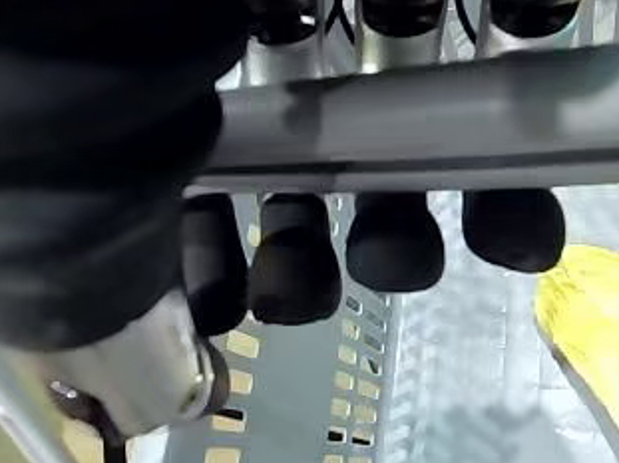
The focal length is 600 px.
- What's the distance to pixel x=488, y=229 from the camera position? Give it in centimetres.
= 12.2
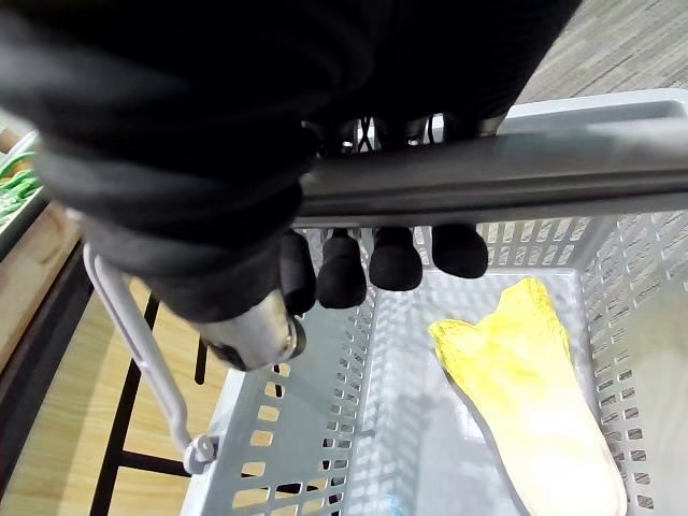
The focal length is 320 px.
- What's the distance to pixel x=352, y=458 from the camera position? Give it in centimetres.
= 31.8
